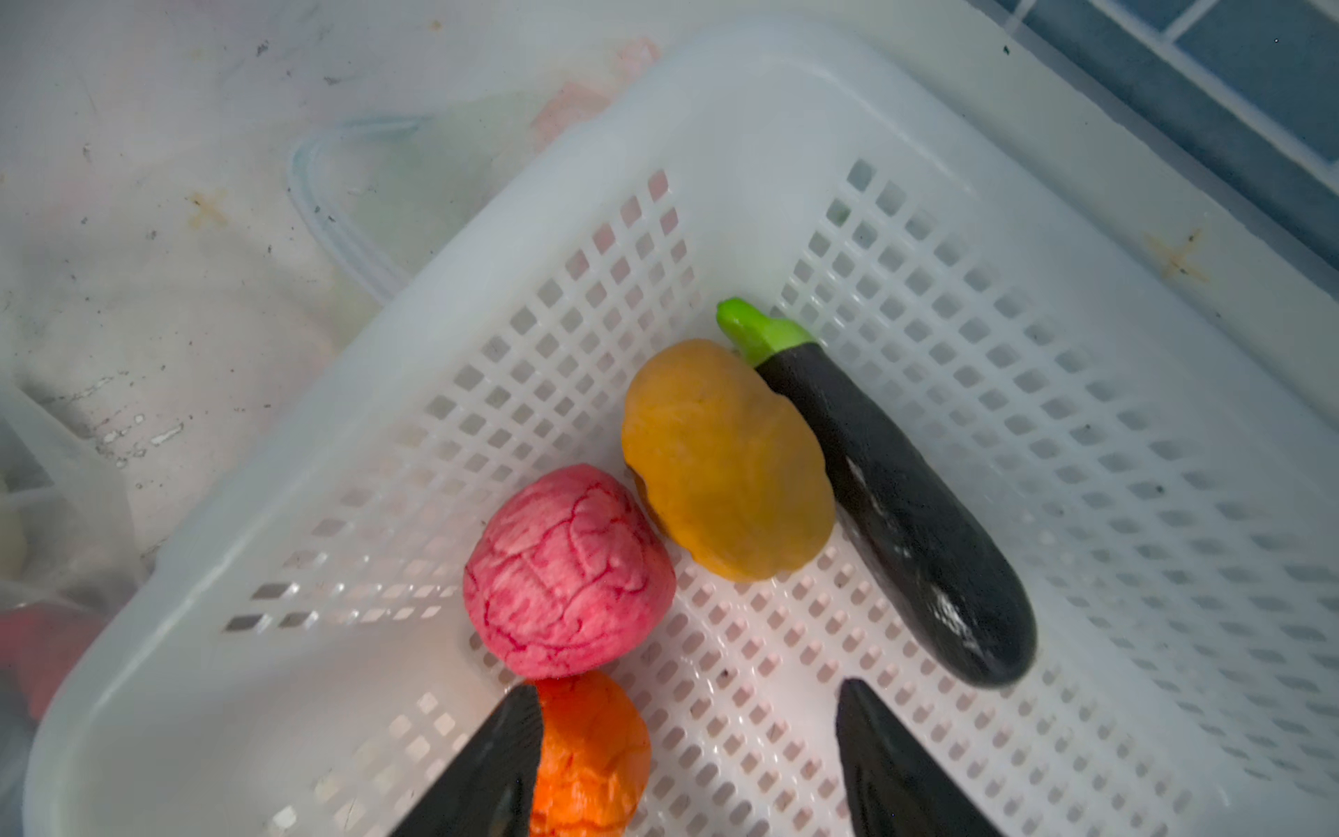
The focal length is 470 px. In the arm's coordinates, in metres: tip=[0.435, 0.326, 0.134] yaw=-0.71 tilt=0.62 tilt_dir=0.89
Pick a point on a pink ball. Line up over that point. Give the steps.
Pink ball: at (569, 573)
Where the gripper would land: (682, 602)
Offset right in the picture ≈ -0.033 m
Offset up in the picture ≈ 0.019 m
Picture right, in the arm's axes = (cos(yaw), sin(yaw)) = (cos(-0.71), sin(-0.71)) = (0.758, -0.652)
Picture up, in the arm's axes = (-sin(yaw), cos(yaw)) = (0.652, 0.758)
Move = offset right × picture right + offset up × picture up = -0.033 × (0.758, -0.652) + 0.019 × (0.652, 0.758) = (-0.013, 0.036) m
New position = tip + move = (0.435, 0.326) + (-0.013, 0.036) = (0.422, 0.362) m
Length of the move = √((-0.013)² + 0.036²) = 0.038 m
Already lined up (within 0.02 m)? 0.038 ≥ 0.02, so no
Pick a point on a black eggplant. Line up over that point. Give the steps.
Black eggplant: at (946, 577)
Where the gripper would land: (682, 602)
Offset right in the picture ≈ 0.089 m
Offset up in the picture ≈ 0.016 m
Picture right, in the arm's axes = (cos(yaw), sin(yaw)) = (cos(-0.71), sin(-0.71)) = (0.758, -0.652)
Picture up, in the arm's axes = (-sin(yaw), cos(yaw)) = (0.652, 0.758)
Move = offset right × picture right + offset up × picture up = 0.089 × (0.758, -0.652) + 0.016 × (0.652, 0.758) = (0.078, -0.046) m
New position = tip + move = (0.435, 0.326) + (0.078, -0.046) = (0.513, 0.280) m
Length of the move = √(0.078² + (-0.046)²) = 0.091 m
Already lined up (within 0.02 m)? 0.091 ≥ 0.02, so no
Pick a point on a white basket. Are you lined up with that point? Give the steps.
White basket: at (290, 681)
Where the gripper would land: (682, 602)
Offset right in the picture ≈ -0.121 m
Offset up in the picture ≈ -0.011 m
Picture right, in the arm's axes = (cos(yaw), sin(yaw)) = (cos(-0.71), sin(-0.71)) = (0.758, -0.652)
Picture up, in the arm's axes = (-sin(yaw), cos(yaw)) = (0.652, 0.758)
Move = offset right × picture right + offset up × picture up = -0.121 × (0.758, -0.652) + (-0.011) × (0.652, 0.758) = (-0.099, 0.071) m
New position = tip + move = (0.435, 0.326) + (-0.099, 0.071) = (0.336, 0.397) m
Length of the move = √((-0.099)² + 0.071²) = 0.122 m
Lined up (within 0.02 m)? 0.122 ≥ 0.02, so no
